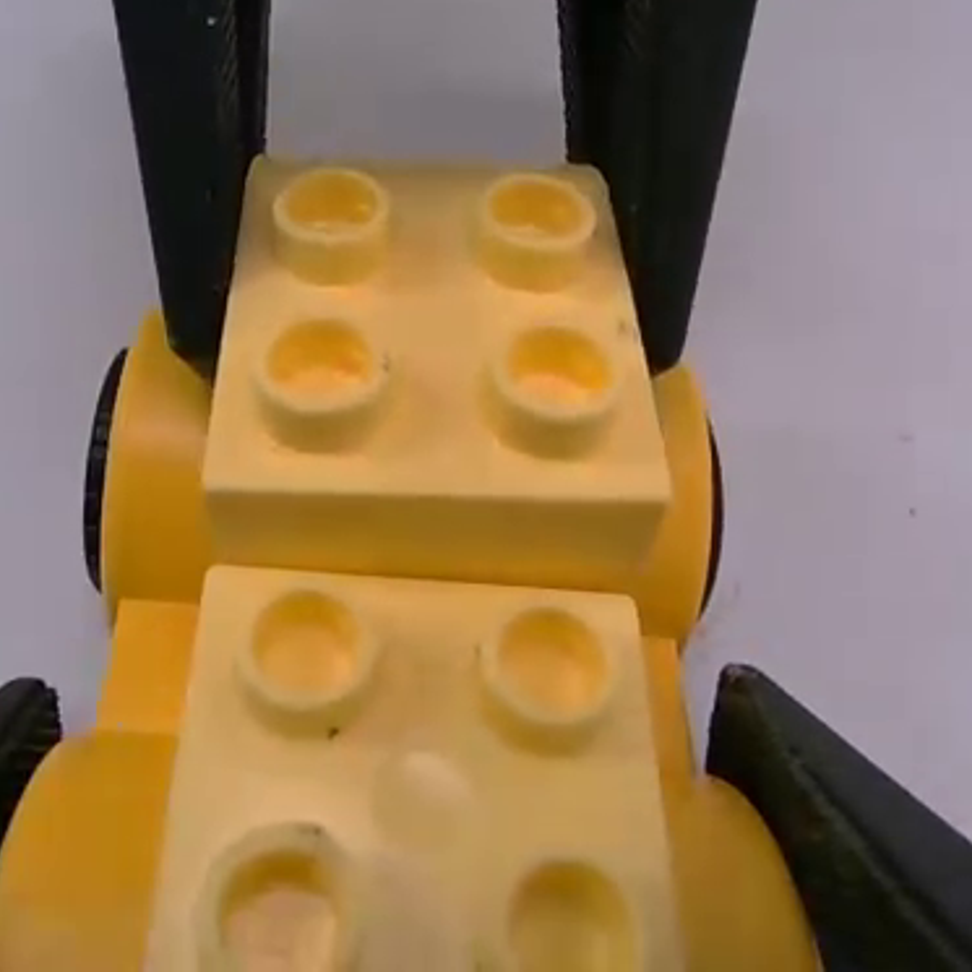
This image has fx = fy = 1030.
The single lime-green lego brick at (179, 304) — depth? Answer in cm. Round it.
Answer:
I don't see the single lime-green lego brick anywhere in the frame.
